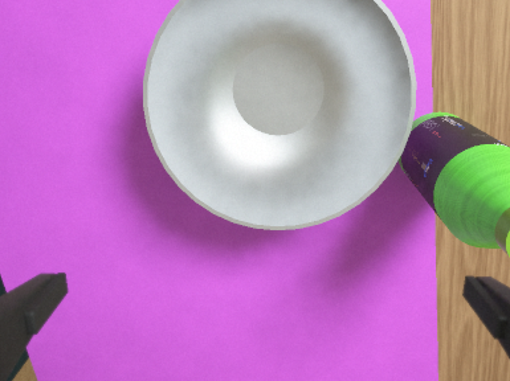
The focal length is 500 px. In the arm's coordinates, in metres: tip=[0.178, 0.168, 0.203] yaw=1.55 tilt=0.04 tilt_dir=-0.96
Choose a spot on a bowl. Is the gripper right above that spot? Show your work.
Bowl: pixel (280, 93)
Where the gripper would land: (275, 100)
Gap right in the picture ~ 0.004 m
Gap up in the picture ~ 0.006 m
Picture right, in the arm's axes = (cos(yaw), sin(yaw)) = (cos(1.55), sin(1.55)) = (0.021, 1.000)
Picture up, in the arm's axes = (-sin(yaw), cos(yaw)) = (-1.000, 0.021)
Move = gap right * picture right + gap up * picture up = 0.004 * (0.021, 1.000) + 0.006 * (-1.000, 0.021) = (-0.006, 0.004) m
Target = tip + move = (0.178, 0.168) + (-0.006, 0.004) = (0.172, 0.172) m
Distance to move = sqrt((-0.006)**2 + 0.004**2) = 0.007 m
Lined up (within 0.02 m)? 0.007 < 0.02, so yes
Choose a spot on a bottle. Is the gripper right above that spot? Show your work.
Bottle: pixel (485, 191)
Where the gripper would land: (275, 100)
Gap right in the picture ~ 0.112 m
Gap up in the picture ~ -0.025 m
Picture right, in the arm's axes = (cos(yaw), sin(yaw)) = (cos(1.55), sin(1.55)) = (0.021, 1.000)
Picture up, in the arm's axes = (-sin(yaw), cos(yaw)) = (-1.000, 0.021)
Move = gap right * picture right + gap up * picture up = 0.112 * (0.021, 1.000) + (-0.025) * (-1.000, 0.021) = (0.027, 0.111) m
Target = tip + move = (0.178, 0.168) + (0.027, 0.111) = (0.205, 0.279) m
Distance to move = sqrt(0.027**2 + 0.111**2) = 0.114 m
Lined up (within 0.02 m)? 0.114 >= 0.02, so no
